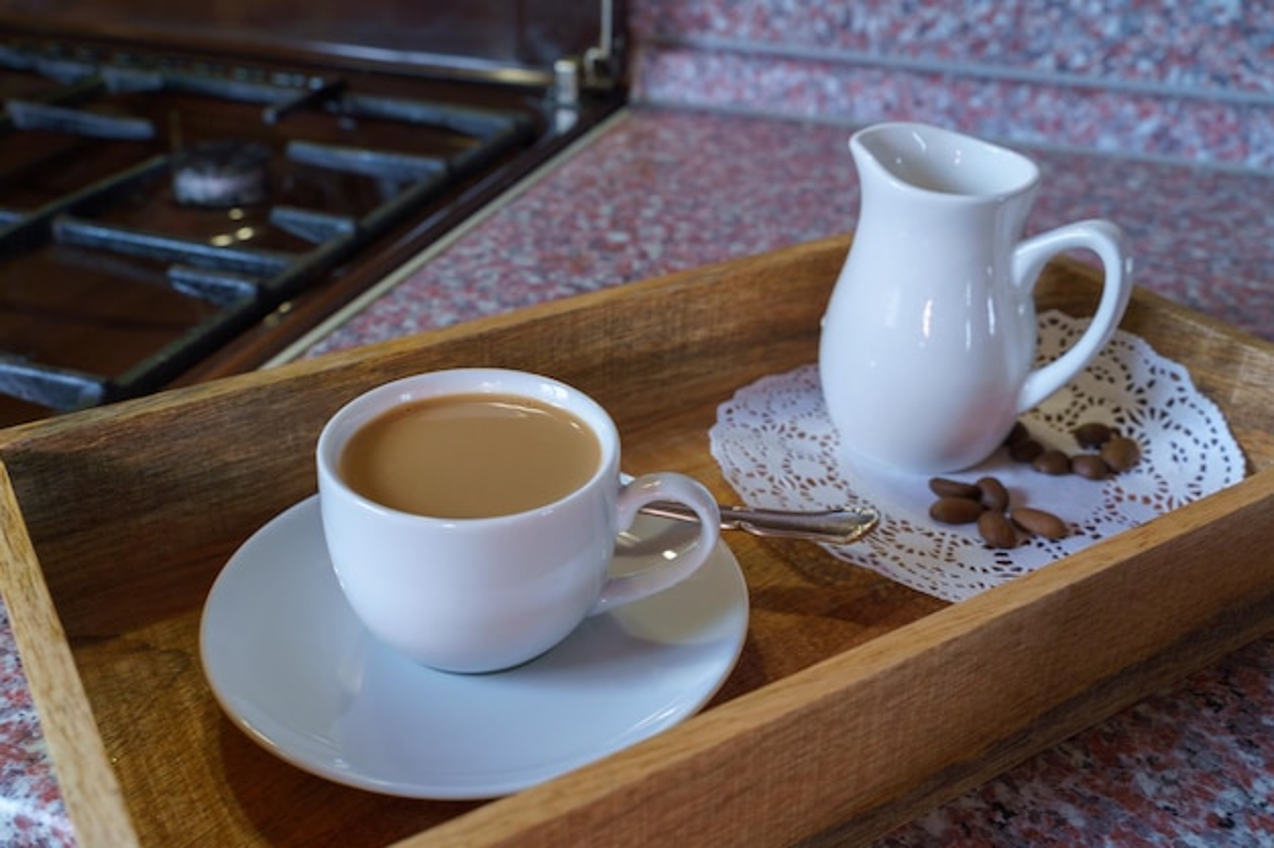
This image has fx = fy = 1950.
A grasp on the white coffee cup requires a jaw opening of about three inches.
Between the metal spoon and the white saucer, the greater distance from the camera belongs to the metal spoon.
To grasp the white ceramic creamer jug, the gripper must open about three inches.
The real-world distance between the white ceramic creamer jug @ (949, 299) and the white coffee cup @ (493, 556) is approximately seven inches.
